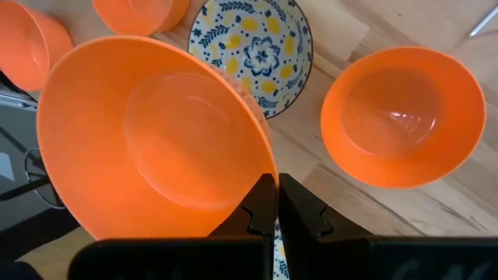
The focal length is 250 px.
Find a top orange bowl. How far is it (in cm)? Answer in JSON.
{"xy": [403, 110], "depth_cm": 23.8}
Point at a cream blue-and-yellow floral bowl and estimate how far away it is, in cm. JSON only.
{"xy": [251, 38], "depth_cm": 25.7}
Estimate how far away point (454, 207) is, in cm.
24.8
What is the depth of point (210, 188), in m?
0.158
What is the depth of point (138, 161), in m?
0.159
